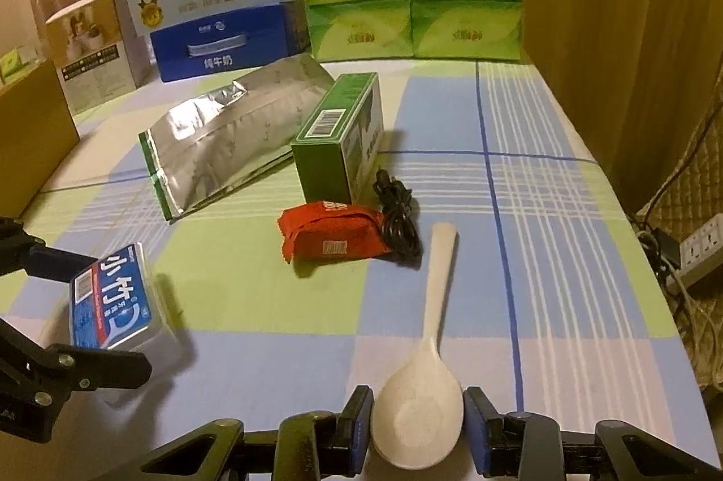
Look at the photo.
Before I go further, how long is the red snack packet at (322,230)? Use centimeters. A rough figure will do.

About 6 centimeters.

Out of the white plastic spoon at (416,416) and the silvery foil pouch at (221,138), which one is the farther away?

I think the silvery foil pouch.

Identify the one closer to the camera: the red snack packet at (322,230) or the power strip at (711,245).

The red snack packet, I think.

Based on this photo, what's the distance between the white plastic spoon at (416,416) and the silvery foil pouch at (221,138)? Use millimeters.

Just about 260 millimeters.

